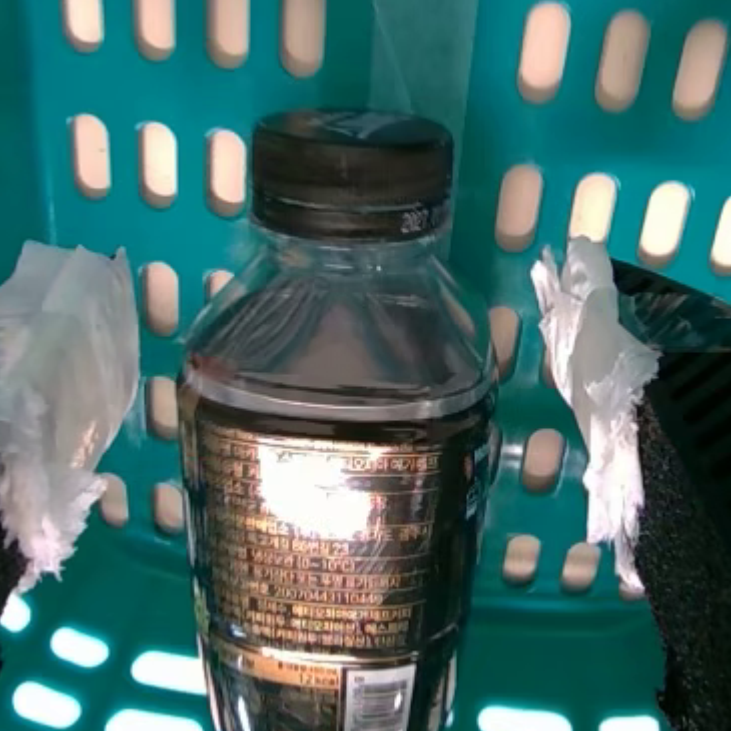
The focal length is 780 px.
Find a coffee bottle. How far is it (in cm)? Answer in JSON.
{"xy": [337, 555], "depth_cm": 15.2}
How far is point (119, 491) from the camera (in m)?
0.24
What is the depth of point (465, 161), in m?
0.19
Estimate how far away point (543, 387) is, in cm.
21.6
